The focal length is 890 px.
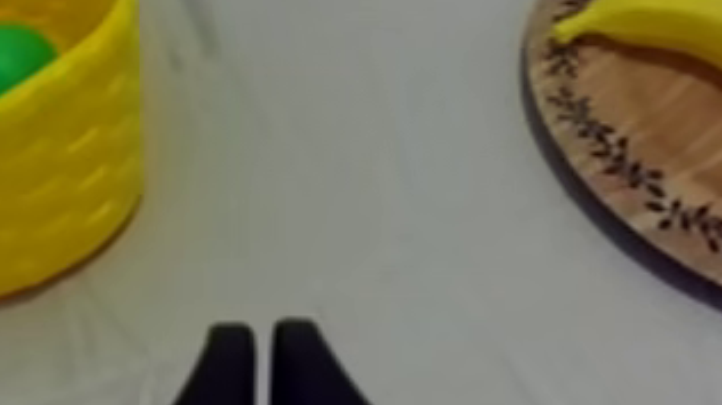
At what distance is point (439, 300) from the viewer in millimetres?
388

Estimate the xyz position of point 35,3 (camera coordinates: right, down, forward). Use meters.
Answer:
(-0.196, -0.122, 0.503)

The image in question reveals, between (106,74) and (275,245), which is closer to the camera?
(106,74)

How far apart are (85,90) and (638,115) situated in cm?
26.9

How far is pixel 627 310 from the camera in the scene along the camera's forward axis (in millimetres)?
369

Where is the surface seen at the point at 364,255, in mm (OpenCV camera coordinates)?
(2, 24, 412)

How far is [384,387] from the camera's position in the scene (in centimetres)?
36.3

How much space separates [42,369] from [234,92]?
7.67 inches

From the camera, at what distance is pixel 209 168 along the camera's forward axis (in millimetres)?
464

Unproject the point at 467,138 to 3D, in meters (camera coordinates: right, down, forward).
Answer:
(0.054, -0.032, 0.452)

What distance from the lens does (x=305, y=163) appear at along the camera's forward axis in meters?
0.46

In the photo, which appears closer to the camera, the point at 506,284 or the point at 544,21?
the point at 506,284

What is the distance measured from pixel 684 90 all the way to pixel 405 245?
6.92 inches

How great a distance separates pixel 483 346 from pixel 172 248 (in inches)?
6.38

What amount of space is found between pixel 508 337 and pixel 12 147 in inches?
8.74

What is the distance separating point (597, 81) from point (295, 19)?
7.50 inches

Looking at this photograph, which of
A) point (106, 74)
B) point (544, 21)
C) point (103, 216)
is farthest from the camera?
point (544, 21)

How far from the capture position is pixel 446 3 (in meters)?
0.53

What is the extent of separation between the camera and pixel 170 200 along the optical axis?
45.1cm

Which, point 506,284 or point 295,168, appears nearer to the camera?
point 506,284

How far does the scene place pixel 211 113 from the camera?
1.608 ft

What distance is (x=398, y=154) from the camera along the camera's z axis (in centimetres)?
45.2

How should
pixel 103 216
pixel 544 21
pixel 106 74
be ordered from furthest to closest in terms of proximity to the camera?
pixel 544 21, pixel 103 216, pixel 106 74
